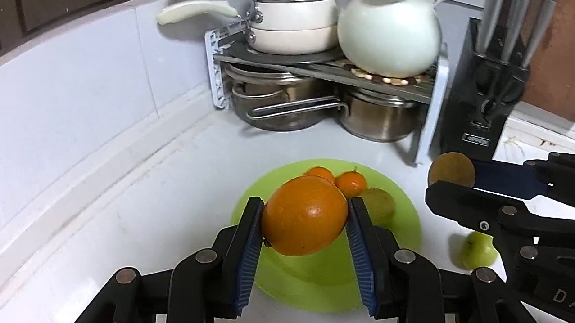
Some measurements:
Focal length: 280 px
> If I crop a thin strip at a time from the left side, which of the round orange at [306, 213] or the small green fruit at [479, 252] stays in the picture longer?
The small green fruit.
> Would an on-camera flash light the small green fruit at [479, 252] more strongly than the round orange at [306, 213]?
No.
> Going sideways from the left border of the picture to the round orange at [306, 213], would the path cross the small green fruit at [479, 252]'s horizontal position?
No.
